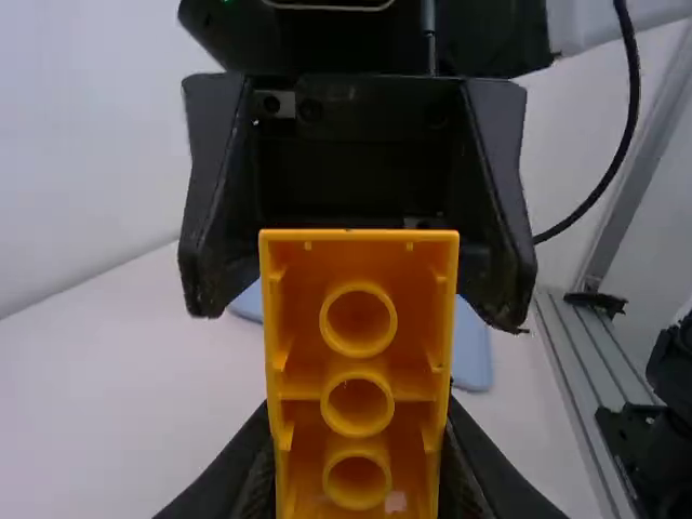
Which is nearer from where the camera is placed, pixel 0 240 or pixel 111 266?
pixel 0 240

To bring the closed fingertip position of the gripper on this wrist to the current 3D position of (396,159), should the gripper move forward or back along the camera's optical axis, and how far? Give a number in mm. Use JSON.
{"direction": "forward", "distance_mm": 50}

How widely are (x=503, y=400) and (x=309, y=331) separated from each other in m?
0.53

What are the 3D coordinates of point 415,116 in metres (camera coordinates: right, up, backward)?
(0.020, 0.048, -0.138)

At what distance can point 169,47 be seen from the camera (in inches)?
25.16

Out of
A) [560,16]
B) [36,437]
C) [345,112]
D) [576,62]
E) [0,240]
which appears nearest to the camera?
[345,112]

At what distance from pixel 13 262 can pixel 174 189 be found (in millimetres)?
301

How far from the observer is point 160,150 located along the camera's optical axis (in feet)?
2.25

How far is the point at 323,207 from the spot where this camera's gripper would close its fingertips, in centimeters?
8.1

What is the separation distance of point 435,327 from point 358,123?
0.08 meters

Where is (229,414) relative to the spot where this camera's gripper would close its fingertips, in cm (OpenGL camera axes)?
(-12.6, -11.7, -32.6)

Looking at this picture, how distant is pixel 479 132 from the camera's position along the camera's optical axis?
11.1 centimetres

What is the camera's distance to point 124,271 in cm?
63.5

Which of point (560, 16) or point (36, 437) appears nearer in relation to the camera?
point (560, 16)

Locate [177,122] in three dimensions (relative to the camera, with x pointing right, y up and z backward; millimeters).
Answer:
(-300, 238, -709)

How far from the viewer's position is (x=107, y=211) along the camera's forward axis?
61.3 cm

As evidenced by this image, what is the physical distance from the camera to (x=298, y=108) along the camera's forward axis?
0.13 meters

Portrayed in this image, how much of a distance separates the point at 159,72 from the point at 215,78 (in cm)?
62.0

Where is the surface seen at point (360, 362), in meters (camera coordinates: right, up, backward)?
(0.001, -0.019, -0.080)

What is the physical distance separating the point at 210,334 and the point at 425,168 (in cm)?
45.9

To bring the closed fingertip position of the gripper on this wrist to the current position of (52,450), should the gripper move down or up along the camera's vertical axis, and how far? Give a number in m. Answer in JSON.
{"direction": "down", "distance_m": 0.119}

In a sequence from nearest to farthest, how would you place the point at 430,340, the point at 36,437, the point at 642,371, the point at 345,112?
the point at 430,340, the point at 345,112, the point at 36,437, the point at 642,371

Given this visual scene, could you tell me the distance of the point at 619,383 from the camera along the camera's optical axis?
583 millimetres

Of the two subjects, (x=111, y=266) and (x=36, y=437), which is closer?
(x=36, y=437)

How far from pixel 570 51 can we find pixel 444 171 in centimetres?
12.7

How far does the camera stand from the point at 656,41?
0.71 metres

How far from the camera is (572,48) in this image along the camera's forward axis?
0.21 meters
